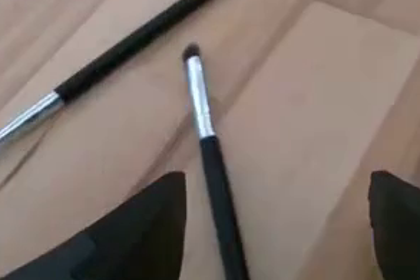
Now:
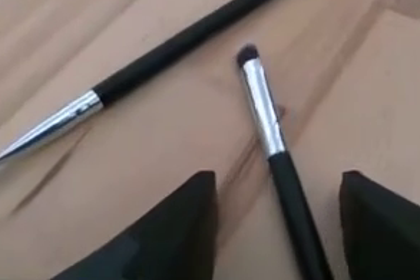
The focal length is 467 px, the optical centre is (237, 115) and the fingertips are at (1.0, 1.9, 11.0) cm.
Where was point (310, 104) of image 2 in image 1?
[234, 94]
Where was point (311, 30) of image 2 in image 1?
[244, 26]
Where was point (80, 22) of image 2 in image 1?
[53, 30]
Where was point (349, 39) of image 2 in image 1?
[275, 33]
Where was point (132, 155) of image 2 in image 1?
[84, 144]
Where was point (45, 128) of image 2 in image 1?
[18, 124]
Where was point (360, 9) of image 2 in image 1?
[290, 2]
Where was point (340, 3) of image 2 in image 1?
out of view
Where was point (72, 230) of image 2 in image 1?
[35, 206]
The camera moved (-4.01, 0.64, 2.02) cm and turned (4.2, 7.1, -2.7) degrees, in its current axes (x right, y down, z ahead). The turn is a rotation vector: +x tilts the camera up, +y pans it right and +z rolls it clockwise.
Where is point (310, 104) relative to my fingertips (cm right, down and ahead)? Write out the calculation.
In image 1: (234, 94)
Lens distortion: small
Without the rotation = (234, 94) rotated by (-4.2, -7.1, 2.7) degrees = (176, 127)
Shift in x = 176 - 310 = -134 px
Pixels from centre = 176 - 237 = -61 px
Depth = (focal length * move right - pixels from centre * move ahead) / shift = (467 * (-4.01) - (-61) * 2.02) / (-134) = (-1872.67 - (-123.22)) / (-134) = -1749.45 / (-134) = 13.1 cm
Right of the camera = (x - centre x) * depth / focal length = (310 - 237) * 13.1 / 467 = 2.0 cm
Down from the camera = (y - centre y) * depth / focal length = (104 - 115) * 13.1 / 467 = -0.3 cm
From the fingertips = (right, down, depth) - fingertips = (2.0, -0.3, 13.1) - (1.0, 1.9, 11.0) = (1.0, -2.2, 2.1) cm
Between the fingers? no
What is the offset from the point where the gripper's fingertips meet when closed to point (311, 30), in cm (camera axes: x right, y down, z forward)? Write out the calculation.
In image 1: (244, 26)
Lens distortion: small
Without the rotation = (244, 26) rotated by (-4.2, -7.1, 2.7) degrees = (190, 60)
Shift in x = 190 - 311 = -121 px
Pixels from centre = 190 - 237 = -47 px
Depth = (focal length * move right - pixels from centre * move ahead) / shift = (467 * (-4.01) - (-47) * 2.02) / (-121) = (-1872.67 - (-94.94)) / (-121) = -1777.73 / (-121) = 14.7 cm
Right of the camera = (x - centre x) * depth / focal length = (311 - 237) * 14.7 / 467 = 2.3 cm
Down from the camera = (y - centre y) * depth / focal length = (30 - 115) * 14.7 / 467 = -2.7 cm
From the fingertips = (right, down, depth) - fingertips = (2.3, -2.7, 14.7) - (1.0, 1.9, 11.0) = (1.3, -4.6, 3.7) cm
Between the fingers? no
